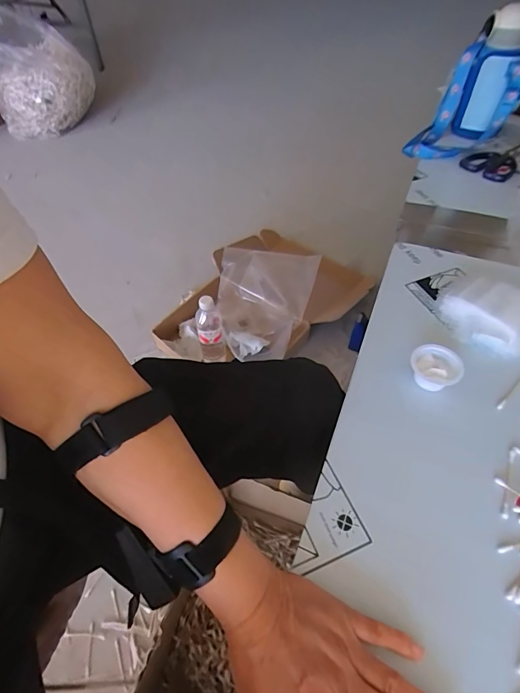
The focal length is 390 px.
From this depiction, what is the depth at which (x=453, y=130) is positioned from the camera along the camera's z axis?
799 mm

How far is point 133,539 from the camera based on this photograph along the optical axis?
0.312m

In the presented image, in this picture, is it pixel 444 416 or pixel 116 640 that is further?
pixel 116 640

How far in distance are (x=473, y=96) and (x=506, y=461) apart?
2.410 feet

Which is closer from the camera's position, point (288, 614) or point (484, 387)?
point (288, 614)

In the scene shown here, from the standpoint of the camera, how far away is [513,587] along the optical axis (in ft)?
1.078

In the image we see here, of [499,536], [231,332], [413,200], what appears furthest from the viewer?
[231,332]

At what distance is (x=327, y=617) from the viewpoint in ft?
0.995

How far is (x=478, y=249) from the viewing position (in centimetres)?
61.0

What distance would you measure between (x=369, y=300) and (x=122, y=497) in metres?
0.954

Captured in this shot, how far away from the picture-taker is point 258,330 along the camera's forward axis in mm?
1018

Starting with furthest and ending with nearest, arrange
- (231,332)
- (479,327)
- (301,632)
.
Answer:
(231,332)
(479,327)
(301,632)

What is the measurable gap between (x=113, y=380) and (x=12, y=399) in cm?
5.9

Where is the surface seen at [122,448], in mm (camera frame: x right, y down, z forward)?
(-90, 66, 256)

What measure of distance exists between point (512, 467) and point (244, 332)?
2.333ft

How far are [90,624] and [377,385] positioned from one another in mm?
654

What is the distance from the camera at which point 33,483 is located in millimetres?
295

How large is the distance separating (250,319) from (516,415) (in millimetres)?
705

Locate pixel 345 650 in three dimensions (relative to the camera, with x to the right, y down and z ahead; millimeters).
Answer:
(62, 221, 292)

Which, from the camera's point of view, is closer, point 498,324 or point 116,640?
point 498,324

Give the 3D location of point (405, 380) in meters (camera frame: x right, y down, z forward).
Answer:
(0.168, 0.039, 0.457)

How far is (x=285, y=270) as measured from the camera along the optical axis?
1.045 m

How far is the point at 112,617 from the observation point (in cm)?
69.3
